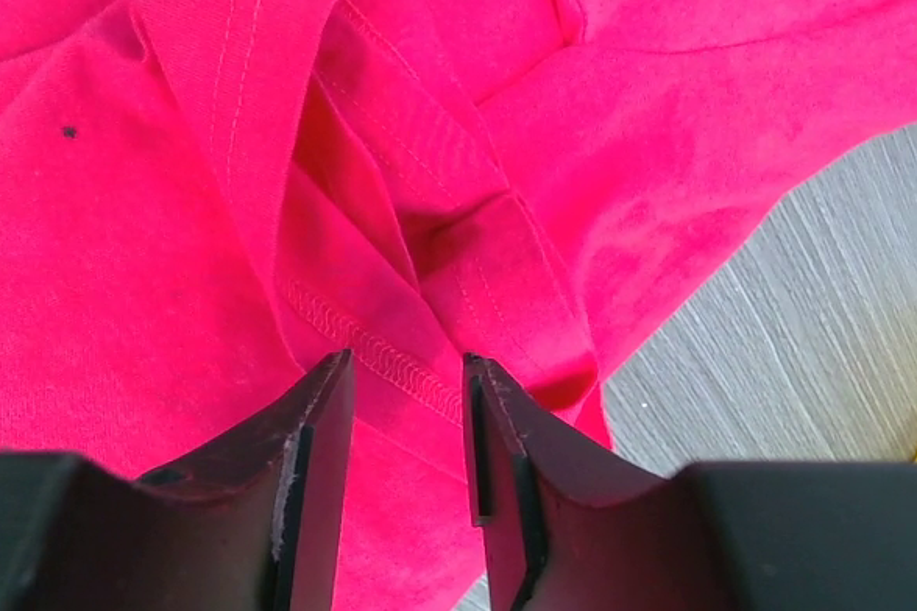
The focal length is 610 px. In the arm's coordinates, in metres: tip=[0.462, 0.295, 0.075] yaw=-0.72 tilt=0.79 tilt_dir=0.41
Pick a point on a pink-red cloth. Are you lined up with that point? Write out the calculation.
Pink-red cloth: at (226, 155)
Where the gripper would land if lowered straight down: (393, 359)
Offset right in the image ≈ -0.041 m
Offset up in the image ≈ 0.051 m
Image right, in the arm's axes = (cos(yaw), sin(yaw)) = (cos(-0.72), sin(-0.72)) = (0.752, -0.659)
Image up, in the arm's axes = (-sin(yaw), cos(yaw)) = (0.659, 0.752)
Move = offset right × image right + offset up × image up = -0.041 × (0.752, -0.659) + 0.051 × (0.659, 0.752) = (0.003, 0.065) m
Target = tip + move = (0.462, 0.295) + (0.003, 0.065) = (0.465, 0.360) m
Distance to move = √(0.003² + 0.065²) = 0.065 m
Lined up (within 0.02 m)? 0.065 ≥ 0.02, so no
